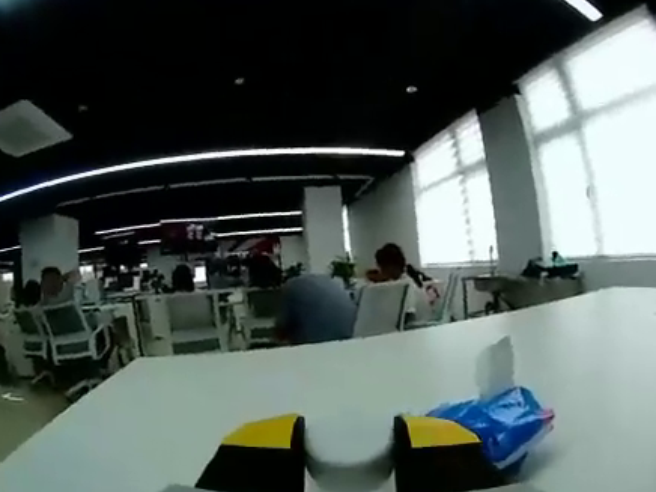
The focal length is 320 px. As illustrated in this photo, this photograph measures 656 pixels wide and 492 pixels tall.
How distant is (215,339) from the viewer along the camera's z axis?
2.35 m

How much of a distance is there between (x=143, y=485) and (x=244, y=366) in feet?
1.74

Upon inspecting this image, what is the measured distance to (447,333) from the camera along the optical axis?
93.7cm

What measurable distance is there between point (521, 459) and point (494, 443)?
56 millimetres

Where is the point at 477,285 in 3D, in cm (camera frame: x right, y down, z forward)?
(148.2, 37.6, 290.5)

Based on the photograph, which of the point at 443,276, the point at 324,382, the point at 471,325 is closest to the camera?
the point at 324,382

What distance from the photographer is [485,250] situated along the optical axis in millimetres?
3324

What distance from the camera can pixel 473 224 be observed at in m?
3.53

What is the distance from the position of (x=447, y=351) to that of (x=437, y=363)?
0.312ft

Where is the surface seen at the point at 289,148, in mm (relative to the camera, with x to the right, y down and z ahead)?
(-516, -1281, 4036)

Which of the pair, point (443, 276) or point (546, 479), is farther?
point (443, 276)

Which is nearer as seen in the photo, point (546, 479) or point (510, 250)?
point (546, 479)

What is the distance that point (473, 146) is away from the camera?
11.231 ft

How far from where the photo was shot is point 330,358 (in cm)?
80.6

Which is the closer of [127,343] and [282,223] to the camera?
[127,343]

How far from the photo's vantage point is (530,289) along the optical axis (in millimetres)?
2129

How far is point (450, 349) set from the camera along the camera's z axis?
744 mm

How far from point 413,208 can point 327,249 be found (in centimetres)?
156.8

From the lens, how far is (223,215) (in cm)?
531.0

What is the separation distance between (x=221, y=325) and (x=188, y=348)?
0.34 meters

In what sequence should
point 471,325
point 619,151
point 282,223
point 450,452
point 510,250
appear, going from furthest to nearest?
point 282,223
point 510,250
point 619,151
point 471,325
point 450,452

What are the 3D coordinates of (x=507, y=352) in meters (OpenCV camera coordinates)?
(0.196, 0.115, 0.295)

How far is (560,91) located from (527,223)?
1.32 meters
